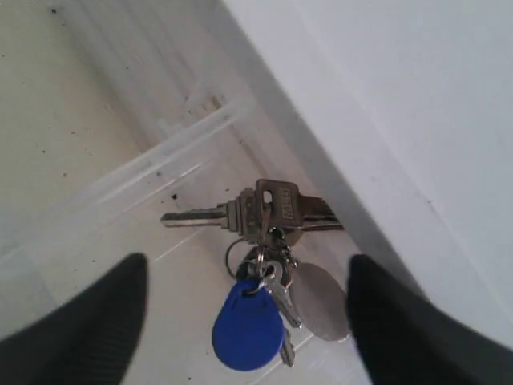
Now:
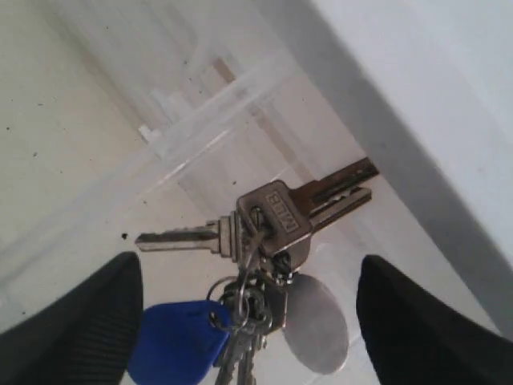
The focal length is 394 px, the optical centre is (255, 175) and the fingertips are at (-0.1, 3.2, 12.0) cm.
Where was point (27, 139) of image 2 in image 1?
[58, 161]
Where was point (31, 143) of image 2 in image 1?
[61, 163]
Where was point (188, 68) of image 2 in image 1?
[188, 102]
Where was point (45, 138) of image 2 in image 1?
[73, 160]
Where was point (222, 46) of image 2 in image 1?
[217, 86]
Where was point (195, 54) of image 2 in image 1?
[194, 89]
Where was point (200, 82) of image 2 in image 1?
[197, 114]
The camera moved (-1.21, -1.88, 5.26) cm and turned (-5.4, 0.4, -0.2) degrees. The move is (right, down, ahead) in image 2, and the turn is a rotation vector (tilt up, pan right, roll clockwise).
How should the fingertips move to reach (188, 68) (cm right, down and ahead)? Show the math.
Same point in image 1: (188, 102)
Lens distortion: small
With the camera's turn undone = (188, 102) rotated by (5.4, -0.4, 0.2) degrees = (184, 62)
Shift in y = 62 - 68 = -6 px, too small to triangulate
Depth ~ 30.2 cm
Right of the camera = (x - centre x) * depth / focal length = (188 - 255) * 30.2 / 394 = -5.1 cm
Down from the camera = (y - centre y) * depth / focal length = (68 - 175) * 30.2 / 394 = -8.2 cm
Offset = (right, down, depth) - fingertips = (-5.1, -8.2, 30.2) - (-0.1, 3.2, 12.0) = (-5.0, -11.4, 18.2) cm
Is that point where the fingertips would close? no
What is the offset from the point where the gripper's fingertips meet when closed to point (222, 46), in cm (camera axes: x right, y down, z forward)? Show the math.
Same point in image 1: (217, 86)
Lens distortion: small
With the camera's turn undone = (217, 86) rotated by (5.4, -0.4, 0.2) degrees = (214, 46)
Shift in x = 214 - 222 = -8 px, too small to triangulate
Depth ~ 31.3 cm
Right of the camera = (x - centre x) * depth / focal length = (222 - 255) * 31.3 / 394 = -2.6 cm
Down from the camera = (y - centre y) * depth / focal length = (46 - 175) * 31.3 / 394 = -10.2 cm
Offset = (right, down, depth) - fingertips = (-2.6, -10.2, 31.3) - (-0.1, 3.2, 12.0) = (-2.5, -13.4, 19.3) cm
Is that point where the fingertips would close? no
